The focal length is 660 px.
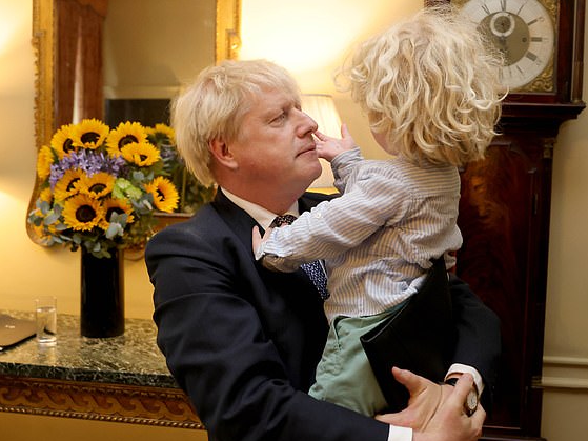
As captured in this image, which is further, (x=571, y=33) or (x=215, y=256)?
(x=571, y=33)

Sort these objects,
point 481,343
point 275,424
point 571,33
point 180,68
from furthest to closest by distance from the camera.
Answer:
point 180,68, point 571,33, point 481,343, point 275,424

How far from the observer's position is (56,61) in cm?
257

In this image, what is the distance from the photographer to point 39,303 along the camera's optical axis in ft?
7.61

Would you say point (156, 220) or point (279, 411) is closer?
point (279, 411)

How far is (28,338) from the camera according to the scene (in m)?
2.27

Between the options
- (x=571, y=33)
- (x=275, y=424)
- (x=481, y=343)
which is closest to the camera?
(x=275, y=424)

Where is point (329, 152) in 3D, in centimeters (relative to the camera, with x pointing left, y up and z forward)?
(-7, 14, 135)

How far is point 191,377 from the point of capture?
1052 millimetres

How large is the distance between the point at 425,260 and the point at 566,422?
156cm

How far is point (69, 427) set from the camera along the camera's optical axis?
9.10 feet

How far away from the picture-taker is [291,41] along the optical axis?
2.43 meters

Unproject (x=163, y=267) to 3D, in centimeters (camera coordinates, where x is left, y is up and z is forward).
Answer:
(22, -8, 113)

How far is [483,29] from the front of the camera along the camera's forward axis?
6.49 feet

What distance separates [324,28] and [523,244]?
1.05 m

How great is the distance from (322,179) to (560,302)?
3.22 ft

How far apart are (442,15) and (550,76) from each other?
2.84 feet

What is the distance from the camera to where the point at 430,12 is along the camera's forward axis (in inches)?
51.0

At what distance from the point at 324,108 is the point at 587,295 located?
1.15 metres

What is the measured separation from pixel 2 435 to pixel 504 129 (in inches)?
92.7

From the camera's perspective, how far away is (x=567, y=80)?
77.6 inches

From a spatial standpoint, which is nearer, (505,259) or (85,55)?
(505,259)

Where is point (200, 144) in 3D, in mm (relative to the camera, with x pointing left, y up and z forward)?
(183, 149, 1299)
